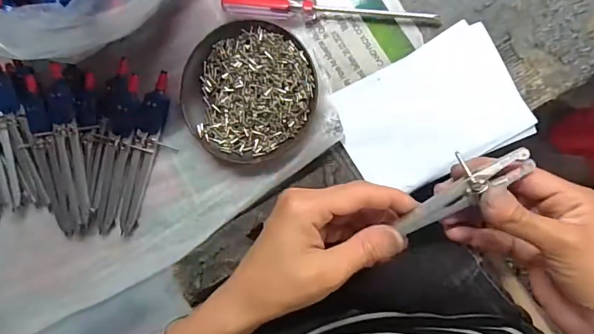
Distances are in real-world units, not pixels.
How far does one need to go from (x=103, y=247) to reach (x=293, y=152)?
21.0cm

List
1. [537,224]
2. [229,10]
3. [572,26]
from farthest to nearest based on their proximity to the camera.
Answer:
[229,10] → [572,26] → [537,224]

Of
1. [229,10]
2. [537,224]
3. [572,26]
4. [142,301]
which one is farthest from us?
[142,301]

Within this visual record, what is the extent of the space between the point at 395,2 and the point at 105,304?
381mm

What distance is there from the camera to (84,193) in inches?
16.08

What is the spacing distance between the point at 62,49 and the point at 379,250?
0.262m

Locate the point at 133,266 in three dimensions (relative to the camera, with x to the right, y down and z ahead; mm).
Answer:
(-153, 92, 412)

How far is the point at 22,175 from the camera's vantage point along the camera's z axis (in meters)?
0.430

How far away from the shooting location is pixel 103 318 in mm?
427

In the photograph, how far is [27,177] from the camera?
0.428 meters

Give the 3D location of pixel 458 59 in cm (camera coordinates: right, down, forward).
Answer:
(12.6, -8.4, 33.4)

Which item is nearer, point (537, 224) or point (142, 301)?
point (537, 224)

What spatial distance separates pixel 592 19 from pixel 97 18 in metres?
0.346

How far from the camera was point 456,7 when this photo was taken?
0.328 meters

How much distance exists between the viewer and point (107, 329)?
0.426m

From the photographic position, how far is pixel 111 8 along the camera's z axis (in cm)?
29.0

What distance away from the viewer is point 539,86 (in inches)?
12.43

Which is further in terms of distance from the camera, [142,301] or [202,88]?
[142,301]

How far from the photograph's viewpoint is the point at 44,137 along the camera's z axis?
0.400m

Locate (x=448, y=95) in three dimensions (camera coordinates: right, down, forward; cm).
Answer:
(12.1, -5.7, 34.3)

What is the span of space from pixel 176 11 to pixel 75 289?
0.933 ft

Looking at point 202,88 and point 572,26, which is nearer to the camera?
point 572,26

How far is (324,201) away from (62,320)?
1.051 feet
